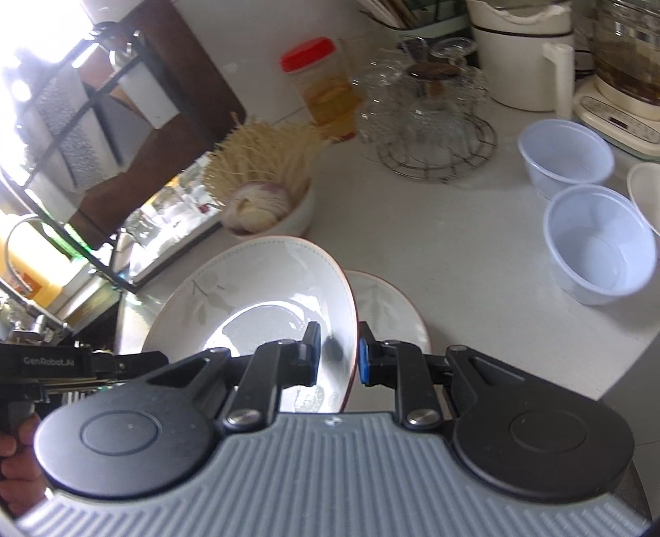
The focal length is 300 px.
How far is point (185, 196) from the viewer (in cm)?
47.1

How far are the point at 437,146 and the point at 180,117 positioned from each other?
35.1cm

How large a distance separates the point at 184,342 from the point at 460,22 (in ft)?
1.90

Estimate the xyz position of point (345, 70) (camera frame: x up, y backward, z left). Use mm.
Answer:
(294, -422, -21)

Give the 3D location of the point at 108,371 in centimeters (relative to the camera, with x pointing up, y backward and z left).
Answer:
(-7.8, -14.5, 14.6)

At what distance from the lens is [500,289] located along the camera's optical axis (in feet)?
0.79

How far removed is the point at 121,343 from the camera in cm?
41.0

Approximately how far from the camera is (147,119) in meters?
0.33

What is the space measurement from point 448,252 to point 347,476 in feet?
0.90

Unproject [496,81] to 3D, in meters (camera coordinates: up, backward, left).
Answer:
(0.265, -0.362, -0.252)

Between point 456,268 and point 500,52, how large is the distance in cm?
32.5

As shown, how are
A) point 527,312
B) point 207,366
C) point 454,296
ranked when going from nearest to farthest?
1. point 207,366
2. point 527,312
3. point 454,296

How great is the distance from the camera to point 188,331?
20.0 cm

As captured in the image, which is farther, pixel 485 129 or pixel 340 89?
pixel 340 89

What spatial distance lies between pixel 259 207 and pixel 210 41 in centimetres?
34.1

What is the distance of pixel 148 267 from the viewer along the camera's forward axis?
465 mm

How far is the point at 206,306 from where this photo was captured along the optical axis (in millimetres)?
206

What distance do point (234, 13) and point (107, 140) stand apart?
0.29 metres

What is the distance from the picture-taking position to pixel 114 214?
44.0cm

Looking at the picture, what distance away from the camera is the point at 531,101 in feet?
1.11

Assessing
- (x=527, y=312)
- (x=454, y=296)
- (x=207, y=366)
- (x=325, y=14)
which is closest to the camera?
(x=207, y=366)

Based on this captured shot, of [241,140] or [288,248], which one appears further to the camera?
[241,140]
